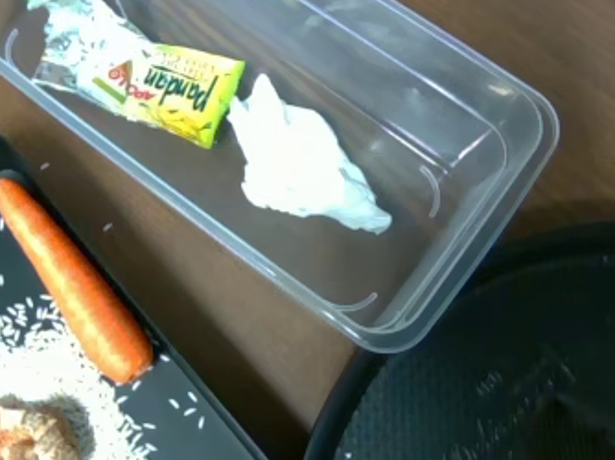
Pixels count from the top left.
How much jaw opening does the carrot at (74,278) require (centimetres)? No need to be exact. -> 3 cm.
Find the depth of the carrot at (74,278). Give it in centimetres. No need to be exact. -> 32 cm.
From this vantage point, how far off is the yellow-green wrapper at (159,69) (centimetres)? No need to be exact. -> 35 cm.
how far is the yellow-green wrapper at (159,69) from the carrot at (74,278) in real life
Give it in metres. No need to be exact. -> 0.13 m.
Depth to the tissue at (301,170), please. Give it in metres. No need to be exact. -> 0.32 m.
